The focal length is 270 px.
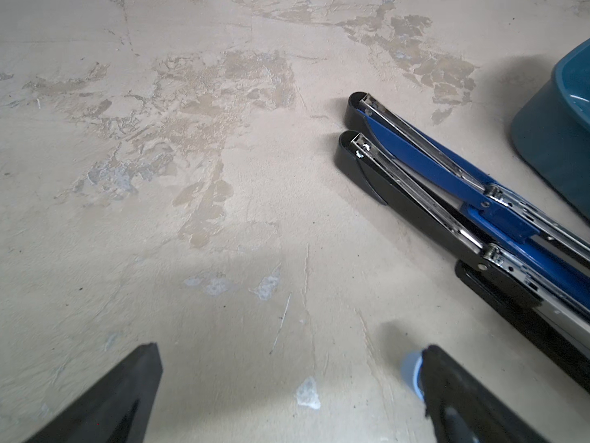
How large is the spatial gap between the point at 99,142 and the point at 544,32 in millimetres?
568

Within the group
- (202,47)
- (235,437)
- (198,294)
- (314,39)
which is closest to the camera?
(235,437)

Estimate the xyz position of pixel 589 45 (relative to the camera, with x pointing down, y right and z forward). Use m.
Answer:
(-0.156, 0.280, 0.258)

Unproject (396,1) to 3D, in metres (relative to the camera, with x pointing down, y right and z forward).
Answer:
(-0.281, 0.138, 0.360)

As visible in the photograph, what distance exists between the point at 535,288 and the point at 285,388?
0.628 ft

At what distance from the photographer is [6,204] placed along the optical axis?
20.2 cm

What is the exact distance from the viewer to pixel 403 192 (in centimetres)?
22.1

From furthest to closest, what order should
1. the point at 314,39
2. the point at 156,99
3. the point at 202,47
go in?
the point at 314,39, the point at 202,47, the point at 156,99

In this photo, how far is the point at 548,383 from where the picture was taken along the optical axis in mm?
210

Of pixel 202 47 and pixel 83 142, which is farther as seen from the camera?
pixel 202 47

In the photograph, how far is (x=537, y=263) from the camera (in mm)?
234

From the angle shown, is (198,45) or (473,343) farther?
(198,45)

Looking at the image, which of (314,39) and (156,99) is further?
(314,39)

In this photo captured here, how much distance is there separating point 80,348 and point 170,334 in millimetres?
56

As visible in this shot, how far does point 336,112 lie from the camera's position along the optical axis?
276mm

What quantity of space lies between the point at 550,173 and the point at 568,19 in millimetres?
309

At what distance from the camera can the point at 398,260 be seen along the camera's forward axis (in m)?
0.23

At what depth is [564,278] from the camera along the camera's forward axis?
0.23m

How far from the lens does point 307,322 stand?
20.2cm

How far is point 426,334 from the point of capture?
0.689 feet

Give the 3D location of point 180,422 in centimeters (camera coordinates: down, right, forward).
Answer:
(11.4, -7.0, 17.2)

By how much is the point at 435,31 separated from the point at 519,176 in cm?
20.6

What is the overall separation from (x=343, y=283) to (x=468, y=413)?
138mm
